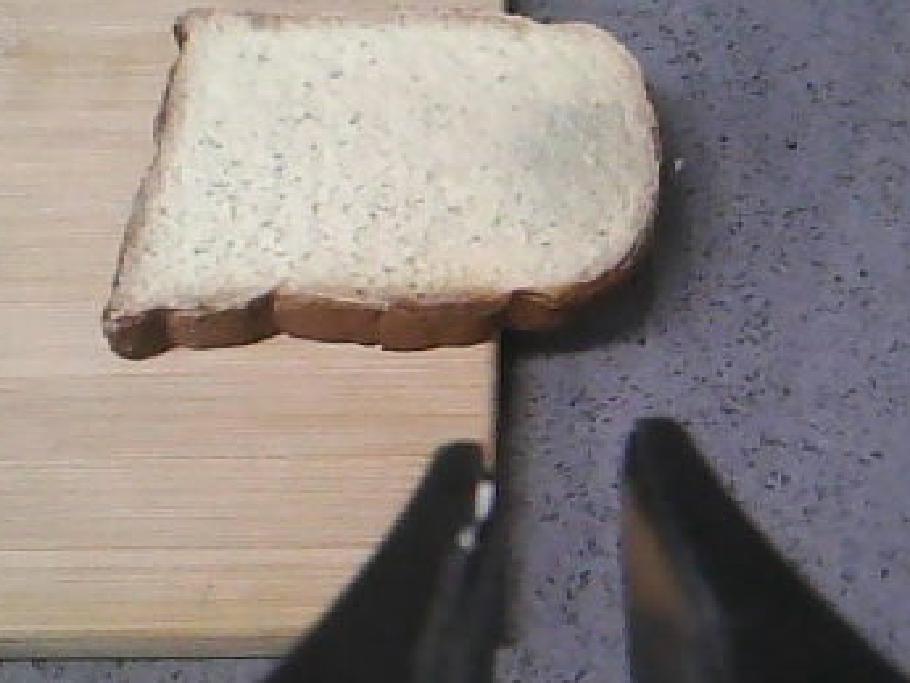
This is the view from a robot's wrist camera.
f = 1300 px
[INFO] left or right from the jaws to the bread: left
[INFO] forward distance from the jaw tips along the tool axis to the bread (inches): 8.8
